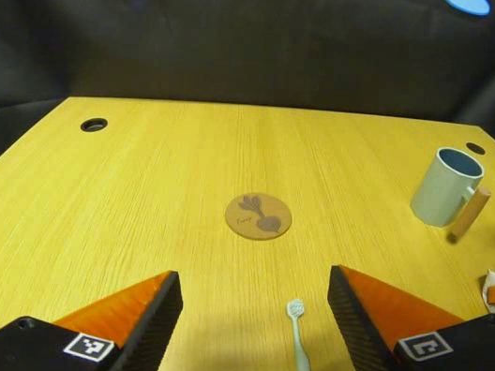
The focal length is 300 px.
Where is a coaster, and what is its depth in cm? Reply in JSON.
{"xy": [256, 213], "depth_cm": 35.5}
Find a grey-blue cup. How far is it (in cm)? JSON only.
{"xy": [443, 194], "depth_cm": 32.1}
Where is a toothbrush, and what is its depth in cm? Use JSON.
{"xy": [302, 364], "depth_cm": 18.7}
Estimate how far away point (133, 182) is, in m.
0.383
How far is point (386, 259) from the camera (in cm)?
30.2
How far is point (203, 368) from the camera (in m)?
0.180
